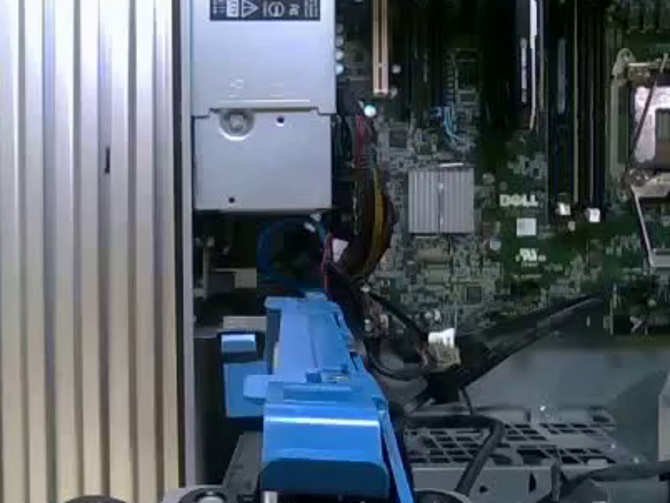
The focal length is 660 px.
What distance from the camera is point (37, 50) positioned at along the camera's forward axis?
0.44 metres

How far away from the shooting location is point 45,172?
44.8 cm

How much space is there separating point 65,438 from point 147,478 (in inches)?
2.57

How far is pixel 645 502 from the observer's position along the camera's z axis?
391mm

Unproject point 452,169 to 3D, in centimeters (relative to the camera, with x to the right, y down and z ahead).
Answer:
(7.7, -5.5, 44.9)

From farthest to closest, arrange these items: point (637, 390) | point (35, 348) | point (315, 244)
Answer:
1. point (35, 348)
2. point (637, 390)
3. point (315, 244)

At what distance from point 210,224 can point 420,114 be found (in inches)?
7.40

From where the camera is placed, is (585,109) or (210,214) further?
(585,109)

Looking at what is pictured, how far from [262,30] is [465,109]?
19.9cm

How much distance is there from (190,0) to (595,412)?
38.6 cm

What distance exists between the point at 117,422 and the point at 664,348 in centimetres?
38.8

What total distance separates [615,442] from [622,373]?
7.0 cm

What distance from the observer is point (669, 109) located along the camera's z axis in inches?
18.30

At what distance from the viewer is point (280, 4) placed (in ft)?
0.97

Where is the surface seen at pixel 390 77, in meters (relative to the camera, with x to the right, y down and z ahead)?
(0.036, -0.116, 0.445)

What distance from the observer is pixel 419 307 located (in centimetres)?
45.5

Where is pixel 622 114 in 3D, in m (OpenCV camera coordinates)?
(0.191, -0.092, 0.464)

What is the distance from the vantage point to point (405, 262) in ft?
1.49

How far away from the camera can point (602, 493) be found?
0.33 meters

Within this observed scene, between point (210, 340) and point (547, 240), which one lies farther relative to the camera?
point (547, 240)

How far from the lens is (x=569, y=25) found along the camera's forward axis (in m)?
0.45

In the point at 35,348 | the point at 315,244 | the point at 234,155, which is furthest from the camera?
the point at 35,348
